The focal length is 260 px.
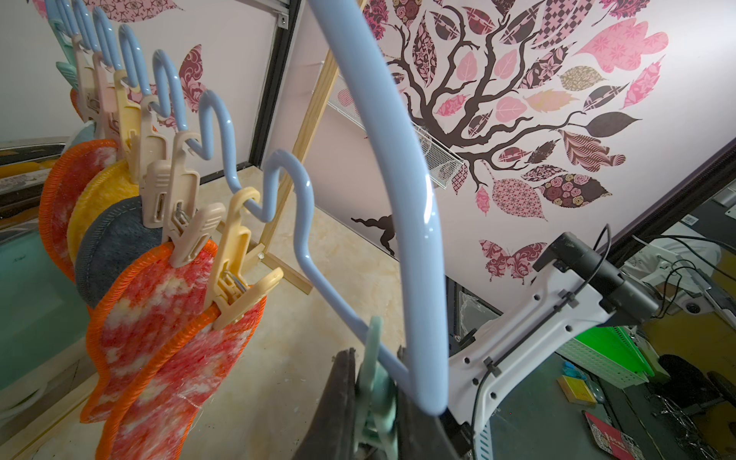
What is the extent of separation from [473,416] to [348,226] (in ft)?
2.282

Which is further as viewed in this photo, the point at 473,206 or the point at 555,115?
the point at 473,206

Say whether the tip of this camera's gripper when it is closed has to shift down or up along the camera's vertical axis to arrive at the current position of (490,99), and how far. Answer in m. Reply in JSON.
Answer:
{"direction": "up", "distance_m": 0.328}

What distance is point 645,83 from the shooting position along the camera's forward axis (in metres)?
0.540

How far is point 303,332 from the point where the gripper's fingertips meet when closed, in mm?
453

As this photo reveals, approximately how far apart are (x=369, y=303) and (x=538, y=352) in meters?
0.417

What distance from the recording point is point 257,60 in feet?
2.290

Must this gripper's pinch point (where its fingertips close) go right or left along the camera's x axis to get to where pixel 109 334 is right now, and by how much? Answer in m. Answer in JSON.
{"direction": "left", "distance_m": 0.151}

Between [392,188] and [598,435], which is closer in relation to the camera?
[392,188]

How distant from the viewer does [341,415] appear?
2.31 inches

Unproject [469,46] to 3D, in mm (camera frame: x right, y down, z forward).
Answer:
(230, -381, 600)

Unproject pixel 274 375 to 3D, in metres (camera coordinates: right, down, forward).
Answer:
(-0.159, 0.239, 0.422)

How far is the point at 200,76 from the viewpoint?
0.566 m

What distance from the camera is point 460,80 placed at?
2.080 ft

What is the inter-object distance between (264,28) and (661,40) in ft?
2.884

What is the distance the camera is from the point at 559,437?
599mm

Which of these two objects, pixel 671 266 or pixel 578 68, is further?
pixel 671 266

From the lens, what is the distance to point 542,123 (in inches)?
24.43

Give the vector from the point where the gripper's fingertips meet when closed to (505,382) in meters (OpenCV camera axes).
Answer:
(0.138, 0.106, 0.168)

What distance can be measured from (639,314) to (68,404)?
1.986ft

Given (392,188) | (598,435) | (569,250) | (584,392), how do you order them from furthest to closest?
1. (584,392)
2. (598,435)
3. (569,250)
4. (392,188)

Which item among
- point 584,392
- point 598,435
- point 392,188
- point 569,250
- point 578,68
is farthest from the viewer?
point 584,392

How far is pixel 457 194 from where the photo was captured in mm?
752

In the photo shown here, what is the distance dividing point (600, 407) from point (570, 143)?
28.18 inches

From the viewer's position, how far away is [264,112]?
0.808m

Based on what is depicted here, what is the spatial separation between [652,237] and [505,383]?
670 millimetres

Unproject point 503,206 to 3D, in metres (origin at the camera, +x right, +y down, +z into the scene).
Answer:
(0.377, -0.038, 0.727)
